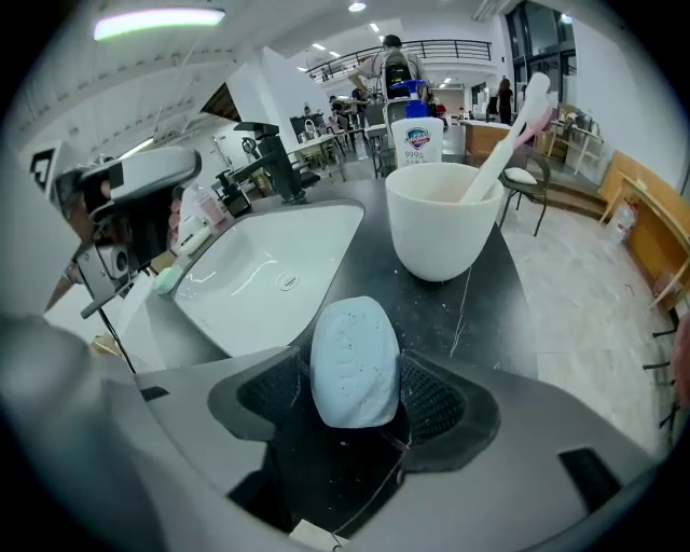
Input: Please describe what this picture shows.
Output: A gripper holds a pale blue bar of soap above a dark countertop with a white sink, a cup containing a toothbrush and a pump bottle, in a large room with people in the background.
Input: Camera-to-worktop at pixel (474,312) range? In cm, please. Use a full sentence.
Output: The worktop at pixel (474,312) lies at roughly 11cm from the camera.
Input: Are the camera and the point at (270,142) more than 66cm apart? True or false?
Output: False.
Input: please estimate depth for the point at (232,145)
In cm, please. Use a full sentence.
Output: The point at (232,145) sits 383cm from the camera.
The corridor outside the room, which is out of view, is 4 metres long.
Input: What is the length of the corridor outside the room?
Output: The corridor is 4 metres long.
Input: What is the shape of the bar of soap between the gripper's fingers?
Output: A rounded oblong.
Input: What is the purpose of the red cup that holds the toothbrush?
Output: The cup is white, and it holds the toothbrush.
